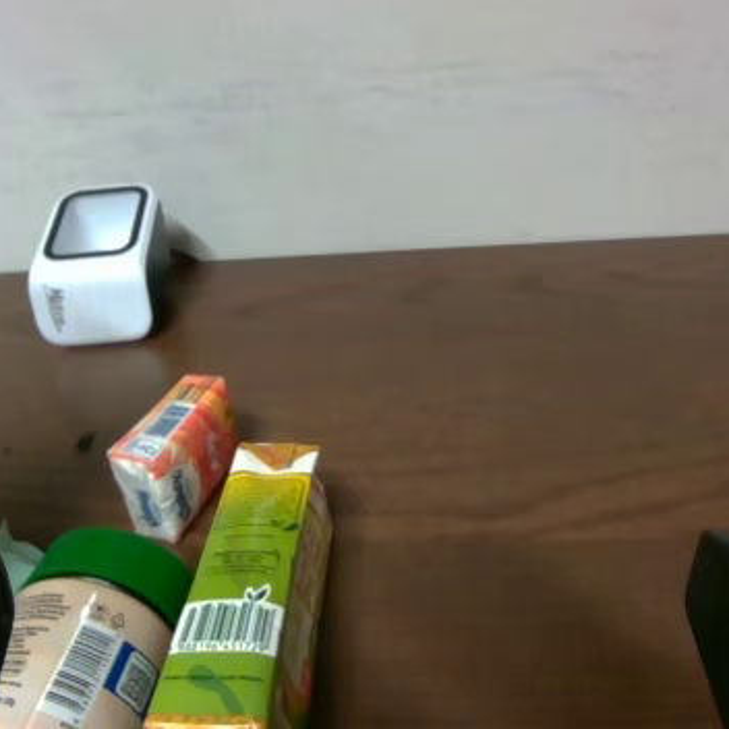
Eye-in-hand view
[request] Left of the end effector or right of it, where's the jar located at [102, 595]?
[reply] Left.
[request] Compute the depth of the jar located at [102, 595] in camera coordinates. (Unit: centimetres)
[reply] Around 22.4 centimeters.
